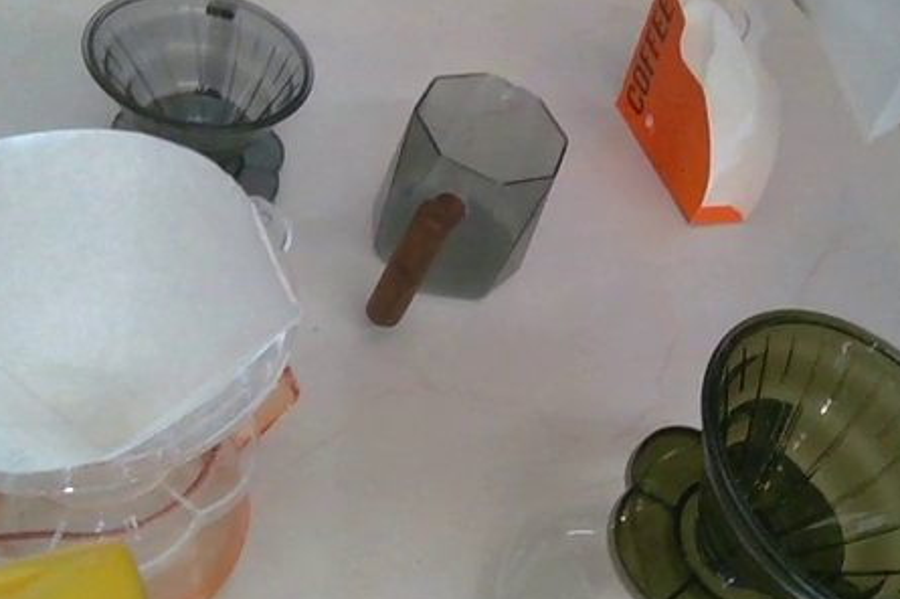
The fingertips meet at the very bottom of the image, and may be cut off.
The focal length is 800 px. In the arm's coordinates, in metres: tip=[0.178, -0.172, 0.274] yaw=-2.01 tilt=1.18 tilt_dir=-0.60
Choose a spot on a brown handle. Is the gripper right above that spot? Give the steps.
Brown handle: at (437, 215)
Where the gripper would land: below the image
Gap right in the image ≈ 0.017 m
Gap up in the image ≈ 0.226 m
Image right, in the arm's axes = (cos(yaw), sin(yaw)) = (cos(-2.01), sin(-2.01)) = (-0.425, -0.905)
Image up, in the arm's axes = (-sin(yaw), cos(yaw)) = (0.905, -0.425)
Move = gap right × image right + gap up × image up = 0.017 × (-0.425, -0.905) + 0.226 × (0.905, -0.425) = (0.197, -0.111) m
New position = tip + move = (0.178, -0.172) + (0.197, -0.111) = (0.375, -0.283) m
Length of the move = √(0.197² + (-0.111)²) = 0.226 m
Lined up (within 0.02 m)? 0.226 ≥ 0.02, so no
